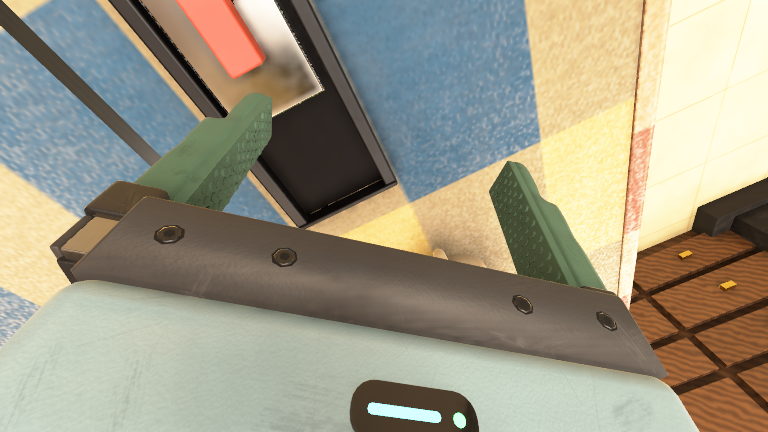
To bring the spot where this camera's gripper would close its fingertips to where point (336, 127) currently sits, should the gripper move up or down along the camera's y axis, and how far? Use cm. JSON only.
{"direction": "up", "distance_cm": 3.1}

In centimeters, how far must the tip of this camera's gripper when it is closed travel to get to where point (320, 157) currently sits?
10.2

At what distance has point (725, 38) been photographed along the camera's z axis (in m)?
1.065

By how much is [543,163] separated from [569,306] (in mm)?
243

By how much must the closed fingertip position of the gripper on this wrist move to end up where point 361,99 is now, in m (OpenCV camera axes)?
(-0.019, -0.049, 0.070)

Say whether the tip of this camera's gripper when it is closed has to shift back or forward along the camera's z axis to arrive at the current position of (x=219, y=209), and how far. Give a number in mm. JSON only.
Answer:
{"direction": "back", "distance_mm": 45}

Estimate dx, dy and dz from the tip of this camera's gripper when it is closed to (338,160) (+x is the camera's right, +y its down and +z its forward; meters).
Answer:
(-0.038, -0.010, 0.091)

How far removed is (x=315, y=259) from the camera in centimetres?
6.1

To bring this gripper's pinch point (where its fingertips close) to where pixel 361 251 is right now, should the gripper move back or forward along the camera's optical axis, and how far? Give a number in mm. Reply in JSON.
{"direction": "back", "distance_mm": 83}

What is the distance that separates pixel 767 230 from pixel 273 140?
216.1 centimetres

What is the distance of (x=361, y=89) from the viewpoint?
0.215 m

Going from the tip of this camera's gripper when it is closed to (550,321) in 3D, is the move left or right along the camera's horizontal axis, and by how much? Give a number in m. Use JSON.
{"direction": "right", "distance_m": 0.032}

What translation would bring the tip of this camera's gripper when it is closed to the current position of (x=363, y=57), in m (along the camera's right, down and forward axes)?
(-0.017, -0.071, 0.054)

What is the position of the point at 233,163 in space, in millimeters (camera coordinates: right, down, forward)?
(-52, -18, 107)

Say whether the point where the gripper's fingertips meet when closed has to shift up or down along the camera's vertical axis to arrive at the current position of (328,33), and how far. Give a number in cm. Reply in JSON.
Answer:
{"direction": "up", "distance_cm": 8.0}

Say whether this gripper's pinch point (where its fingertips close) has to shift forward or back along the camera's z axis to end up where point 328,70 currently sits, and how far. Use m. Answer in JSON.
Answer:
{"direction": "forward", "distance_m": 0.042}

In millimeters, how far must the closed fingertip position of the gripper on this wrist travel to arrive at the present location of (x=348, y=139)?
91

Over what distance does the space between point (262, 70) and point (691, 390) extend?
5.896 feet

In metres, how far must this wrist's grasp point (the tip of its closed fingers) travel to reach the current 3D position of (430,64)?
0.100

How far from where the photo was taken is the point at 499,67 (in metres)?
0.223
